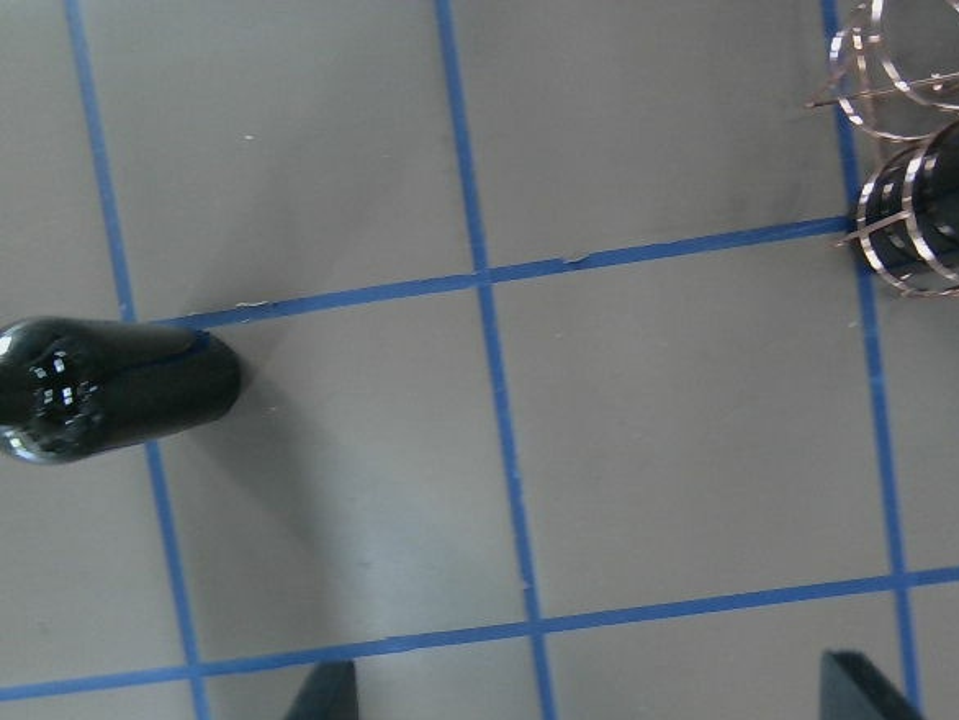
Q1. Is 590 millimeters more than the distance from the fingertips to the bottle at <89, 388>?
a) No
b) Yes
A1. b) Yes

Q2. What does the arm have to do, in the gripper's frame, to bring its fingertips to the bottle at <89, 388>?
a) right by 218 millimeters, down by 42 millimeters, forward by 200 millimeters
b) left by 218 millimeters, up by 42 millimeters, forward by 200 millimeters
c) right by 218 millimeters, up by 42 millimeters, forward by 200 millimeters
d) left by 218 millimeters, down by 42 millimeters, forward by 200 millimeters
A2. b) left by 218 millimeters, up by 42 millimeters, forward by 200 millimeters

